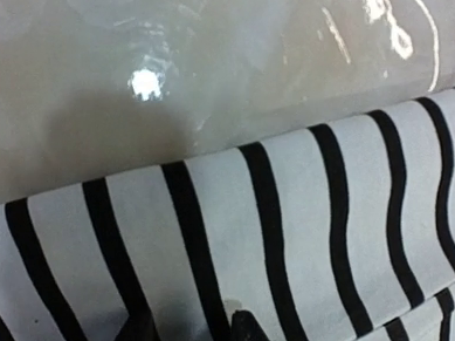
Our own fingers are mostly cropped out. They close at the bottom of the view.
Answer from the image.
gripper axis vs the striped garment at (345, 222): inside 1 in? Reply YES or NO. NO.
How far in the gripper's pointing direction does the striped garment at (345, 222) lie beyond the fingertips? 1.4 cm.
